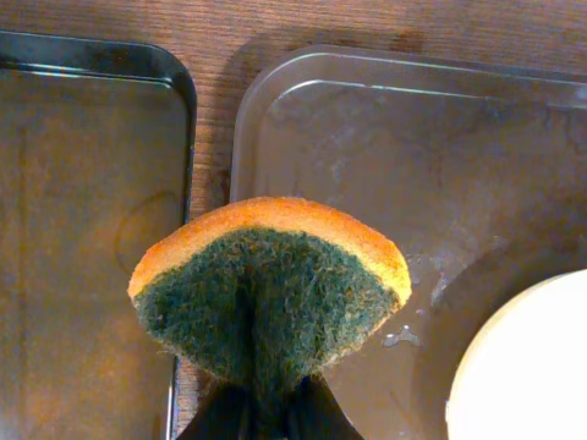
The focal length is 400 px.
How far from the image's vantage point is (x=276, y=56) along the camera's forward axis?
0.722ft

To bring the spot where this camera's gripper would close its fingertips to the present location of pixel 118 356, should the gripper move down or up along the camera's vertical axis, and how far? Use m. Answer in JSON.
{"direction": "down", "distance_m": 0.044}

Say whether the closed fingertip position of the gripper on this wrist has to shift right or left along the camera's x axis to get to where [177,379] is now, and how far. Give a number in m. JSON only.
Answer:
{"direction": "left", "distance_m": 0.061}

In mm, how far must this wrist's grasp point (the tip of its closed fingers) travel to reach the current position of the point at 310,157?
148

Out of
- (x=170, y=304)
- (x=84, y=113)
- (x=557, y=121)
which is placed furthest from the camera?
(x=557, y=121)

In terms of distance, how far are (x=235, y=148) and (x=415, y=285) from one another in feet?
0.432

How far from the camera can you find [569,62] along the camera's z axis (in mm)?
239

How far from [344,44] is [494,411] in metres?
0.237

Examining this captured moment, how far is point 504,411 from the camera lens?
0.248 m

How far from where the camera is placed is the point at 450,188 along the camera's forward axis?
23.6cm

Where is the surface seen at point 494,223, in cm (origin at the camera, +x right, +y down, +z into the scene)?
(12.0, 0.2, 24.1)

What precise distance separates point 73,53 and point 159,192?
7.8 cm

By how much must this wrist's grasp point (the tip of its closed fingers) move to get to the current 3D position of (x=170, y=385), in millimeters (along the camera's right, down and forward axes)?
(-66, 62, 130)

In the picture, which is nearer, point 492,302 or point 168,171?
point 168,171

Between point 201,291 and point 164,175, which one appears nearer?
point 201,291

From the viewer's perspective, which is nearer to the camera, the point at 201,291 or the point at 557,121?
the point at 201,291

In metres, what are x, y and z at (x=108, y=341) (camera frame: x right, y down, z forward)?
(-0.106, 0.069, 0.221)

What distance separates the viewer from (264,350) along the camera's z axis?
70 millimetres

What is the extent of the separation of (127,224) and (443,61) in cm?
19.8

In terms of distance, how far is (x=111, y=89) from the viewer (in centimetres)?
20.9

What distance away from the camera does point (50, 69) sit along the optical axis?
0.665 feet

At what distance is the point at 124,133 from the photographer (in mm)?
212

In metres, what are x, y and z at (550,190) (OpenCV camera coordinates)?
(0.154, -0.018, 0.244)

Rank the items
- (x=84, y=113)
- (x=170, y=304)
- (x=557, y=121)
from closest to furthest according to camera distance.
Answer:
(x=170, y=304)
(x=84, y=113)
(x=557, y=121)

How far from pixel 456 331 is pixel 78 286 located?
0.223 m

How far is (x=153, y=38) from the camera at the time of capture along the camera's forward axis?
212 mm

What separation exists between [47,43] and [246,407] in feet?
0.613
